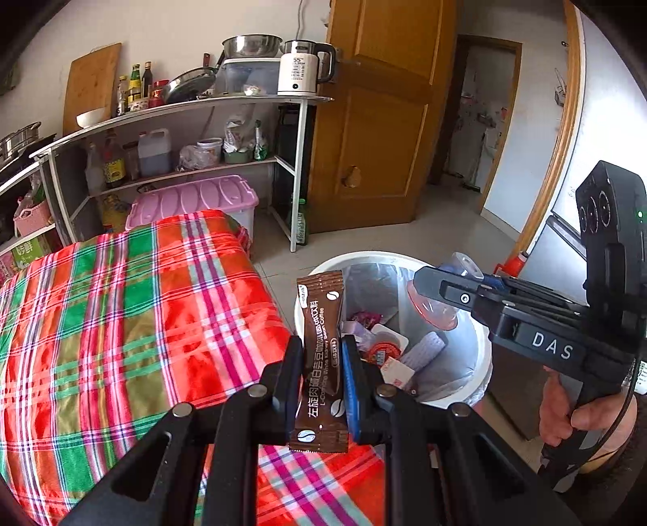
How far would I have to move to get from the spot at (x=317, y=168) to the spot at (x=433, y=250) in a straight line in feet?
approximately 2.7 ft

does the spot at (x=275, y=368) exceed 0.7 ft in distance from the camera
no

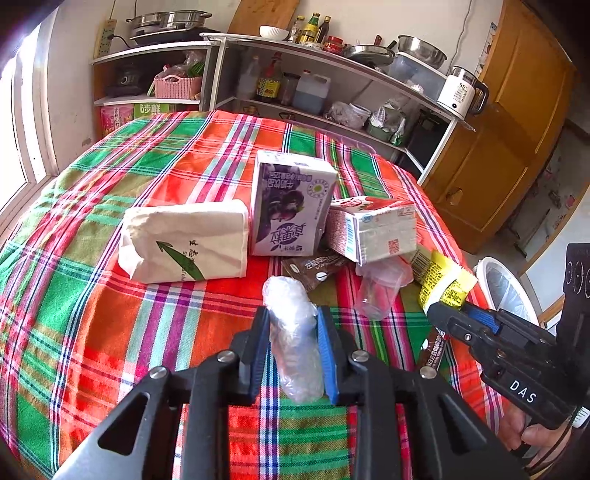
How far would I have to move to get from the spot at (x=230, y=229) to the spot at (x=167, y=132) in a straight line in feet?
approximately 0.9 ft

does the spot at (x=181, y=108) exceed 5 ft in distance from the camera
no

